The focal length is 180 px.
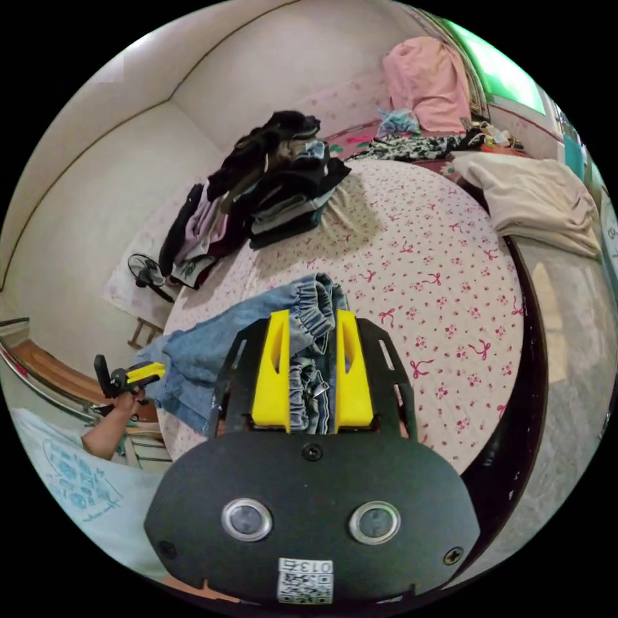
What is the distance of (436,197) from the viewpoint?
364 millimetres

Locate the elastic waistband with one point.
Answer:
(312, 302)

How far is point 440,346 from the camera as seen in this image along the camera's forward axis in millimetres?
239

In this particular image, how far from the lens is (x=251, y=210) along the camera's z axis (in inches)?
20.01

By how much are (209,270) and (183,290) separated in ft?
1.09

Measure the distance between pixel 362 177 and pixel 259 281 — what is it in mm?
570

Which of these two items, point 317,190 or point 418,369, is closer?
point 418,369

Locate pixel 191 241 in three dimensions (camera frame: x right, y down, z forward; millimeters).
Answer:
(-482, -297, 602)

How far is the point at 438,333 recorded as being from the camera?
0.25 m

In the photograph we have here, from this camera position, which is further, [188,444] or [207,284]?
[207,284]

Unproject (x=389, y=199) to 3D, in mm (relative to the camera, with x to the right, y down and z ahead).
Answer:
(235, -343, 446)

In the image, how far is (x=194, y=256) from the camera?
28.39 inches

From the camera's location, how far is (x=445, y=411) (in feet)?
0.64

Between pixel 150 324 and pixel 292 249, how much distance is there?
7.300 ft

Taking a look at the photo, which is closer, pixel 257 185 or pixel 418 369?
pixel 418 369

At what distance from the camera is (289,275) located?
0.49 m

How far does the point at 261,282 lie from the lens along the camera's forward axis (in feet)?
1.80

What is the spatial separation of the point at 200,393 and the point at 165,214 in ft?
8.54
